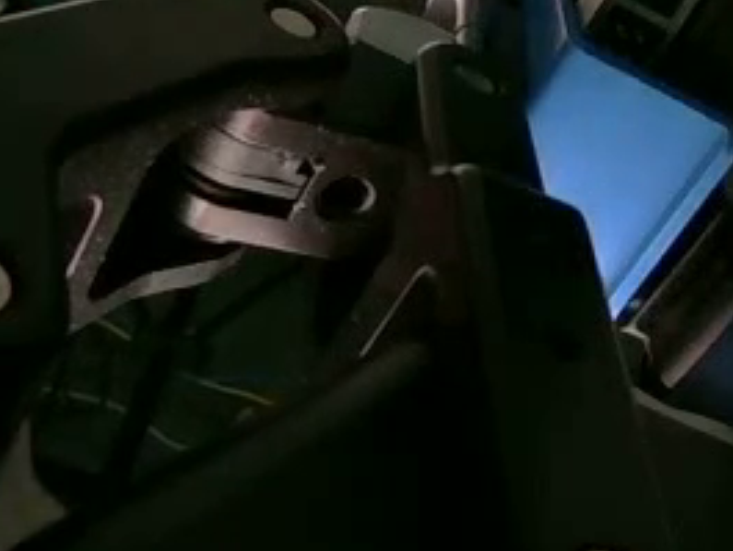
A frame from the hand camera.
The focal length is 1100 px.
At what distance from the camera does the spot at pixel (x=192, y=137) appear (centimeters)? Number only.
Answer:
10.6
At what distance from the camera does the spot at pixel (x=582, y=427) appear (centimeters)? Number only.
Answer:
7.6
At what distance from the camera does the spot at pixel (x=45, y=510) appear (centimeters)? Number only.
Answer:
7.3
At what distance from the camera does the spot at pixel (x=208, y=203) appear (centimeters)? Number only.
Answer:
10.8
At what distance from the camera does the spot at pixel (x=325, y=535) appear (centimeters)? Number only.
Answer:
7.1
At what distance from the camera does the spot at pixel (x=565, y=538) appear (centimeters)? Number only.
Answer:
6.8
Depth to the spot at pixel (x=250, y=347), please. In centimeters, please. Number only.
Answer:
158.4
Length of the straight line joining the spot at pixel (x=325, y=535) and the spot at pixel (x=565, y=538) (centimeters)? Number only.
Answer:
1.5
